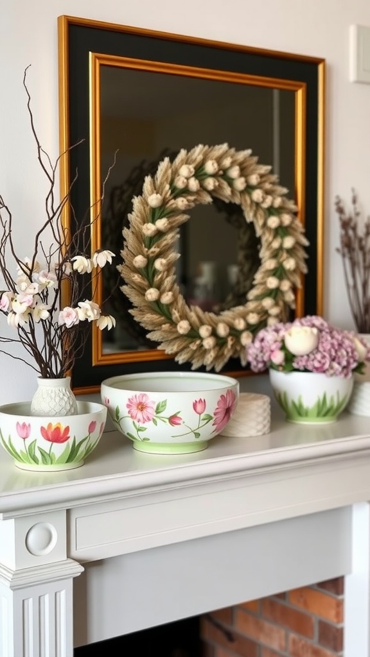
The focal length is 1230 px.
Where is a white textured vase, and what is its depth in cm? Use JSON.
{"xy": [53, 398], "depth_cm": 220.1}
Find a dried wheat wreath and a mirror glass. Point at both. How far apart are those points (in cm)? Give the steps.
Dried wheat wreath: pixel (162, 254), depth ≈ 253.8 cm
Mirror glass: pixel (172, 118), depth ≈ 254.5 cm
Gap in the image plane ≈ 28.4 cm
Depth gap = 254.5 - 253.8 = 0.7 cm
Distance = sqrt(gap in the image plane^2 + depth gap^2) = sqrt(28.4^2 + 0.7^2) = 28.4 cm
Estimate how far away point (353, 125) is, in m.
2.91
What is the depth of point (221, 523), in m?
2.31
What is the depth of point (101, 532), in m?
2.18
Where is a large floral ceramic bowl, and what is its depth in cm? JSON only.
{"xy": [169, 409], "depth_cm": 223.2}
